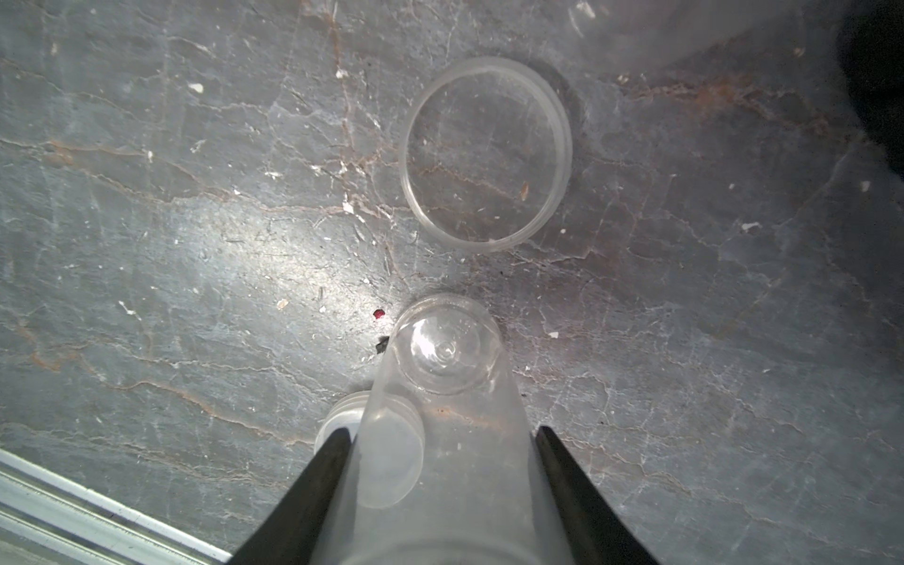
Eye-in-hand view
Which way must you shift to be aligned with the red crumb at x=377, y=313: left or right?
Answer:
Left.
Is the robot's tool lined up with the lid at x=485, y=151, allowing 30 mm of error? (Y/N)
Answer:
N.
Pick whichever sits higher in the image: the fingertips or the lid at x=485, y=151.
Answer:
The lid at x=485, y=151.
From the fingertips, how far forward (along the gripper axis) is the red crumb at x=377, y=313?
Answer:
Roughly 64 mm.
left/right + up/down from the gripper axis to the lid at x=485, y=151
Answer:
15 mm right / 72 mm up.
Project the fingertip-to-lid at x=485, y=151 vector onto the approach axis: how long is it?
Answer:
Roughly 75 mm.
